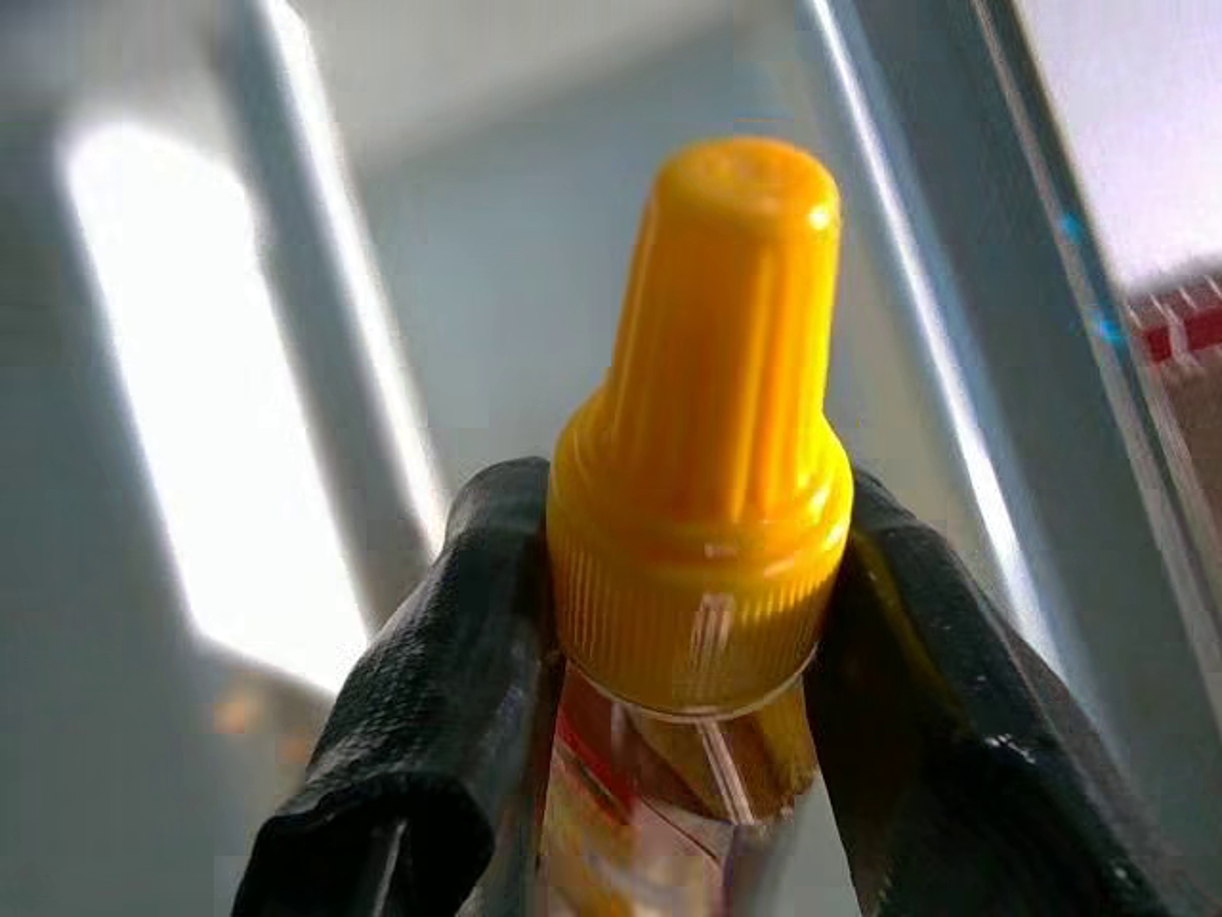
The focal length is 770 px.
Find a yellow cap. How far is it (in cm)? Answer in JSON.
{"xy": [701, 495], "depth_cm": 6.1}
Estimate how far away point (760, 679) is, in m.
0.071
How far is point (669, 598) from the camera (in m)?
0.065
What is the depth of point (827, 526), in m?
0.066
